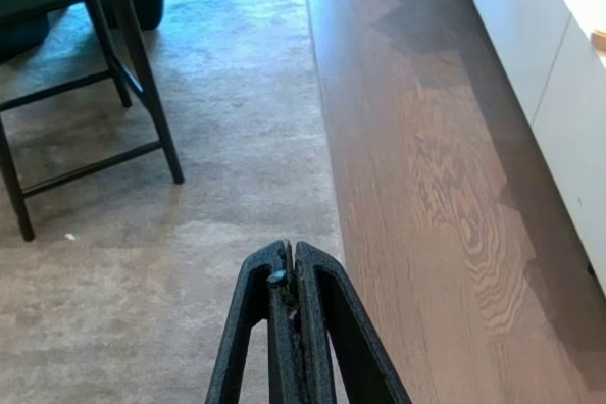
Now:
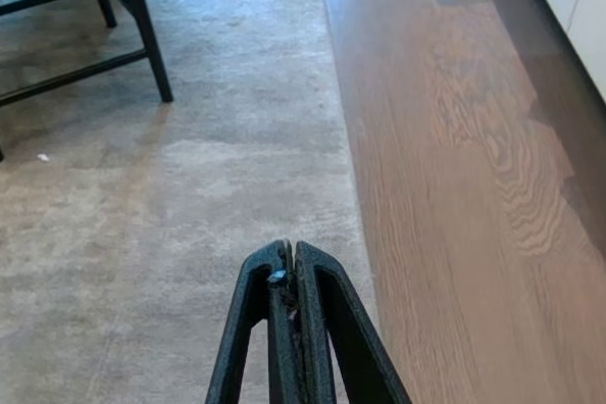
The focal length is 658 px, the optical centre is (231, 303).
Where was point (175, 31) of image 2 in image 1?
[185, 111]
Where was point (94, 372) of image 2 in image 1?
out of view
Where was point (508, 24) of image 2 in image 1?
[483, 108]
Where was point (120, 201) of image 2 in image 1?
[140, 280]
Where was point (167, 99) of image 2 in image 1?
[179, 180]
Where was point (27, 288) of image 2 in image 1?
[60, 361]
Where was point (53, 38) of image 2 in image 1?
[75, 117]
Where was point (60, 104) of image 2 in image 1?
[83, 184]
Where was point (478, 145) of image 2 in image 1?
[454, 228]
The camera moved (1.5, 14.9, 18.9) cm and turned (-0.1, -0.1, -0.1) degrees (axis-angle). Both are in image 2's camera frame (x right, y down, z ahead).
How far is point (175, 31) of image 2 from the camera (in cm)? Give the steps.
Match in image 1: (185, 111)
Lens distortion: small
With the camera's turn undone = (185, 111) rotated by (0.1, 0.1, 0.1) degrees = (186, 110)
Shift in y = 110 − 31 = 79 px
Pixels from centre = 110 − 303 = -193 px
Depth = (focal length × move down − pixels from centre × move ahead) / shift = (658 × 14.9 − (-193) × 18.9) / 79 = (9804.2 − (-3647.7)) / 79 = 13451.9 / 79 = 170.3 cm
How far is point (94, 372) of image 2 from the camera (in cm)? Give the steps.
Match in image 1: out of view, so can't triangulate
Estimated depth ≈ 108.1 cm
